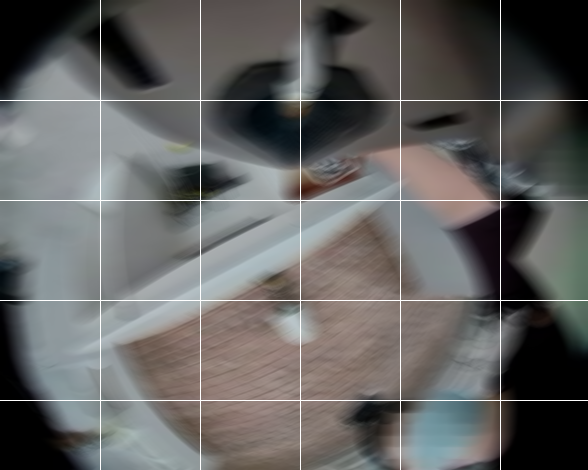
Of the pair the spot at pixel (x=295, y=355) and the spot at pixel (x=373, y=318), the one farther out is the spot at pixel (x=373, y=318).
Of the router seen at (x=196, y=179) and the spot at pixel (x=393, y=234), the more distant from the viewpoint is the spot at pixel (x=393, y=234).
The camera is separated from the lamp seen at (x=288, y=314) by 627 millimeters.
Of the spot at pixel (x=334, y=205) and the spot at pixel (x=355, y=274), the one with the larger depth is the spot at pixel (x=355, y=274).
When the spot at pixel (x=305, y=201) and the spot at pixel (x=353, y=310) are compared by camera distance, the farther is the spot at pixel (x=353, y=310).
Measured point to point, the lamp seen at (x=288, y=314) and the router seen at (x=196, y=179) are 923 millimeters apart.
